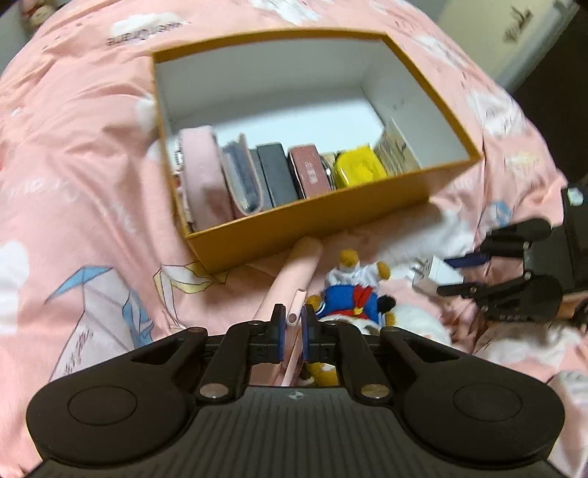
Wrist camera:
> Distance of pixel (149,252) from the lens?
Pixel (149,252) sits about 8.7 inches away.
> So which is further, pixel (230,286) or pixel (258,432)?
Pixel (230,286).
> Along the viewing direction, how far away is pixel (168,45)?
Its depth is about 12.9 inches.
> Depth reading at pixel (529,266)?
Pixel (529,266) sits about 7.8 inches away.
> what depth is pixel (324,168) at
Approximately 8.9 inches.
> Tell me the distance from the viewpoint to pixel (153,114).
It's roughly 10.3 inches from the lens.
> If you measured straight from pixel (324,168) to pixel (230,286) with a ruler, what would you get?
Approximately 5.4 inches.
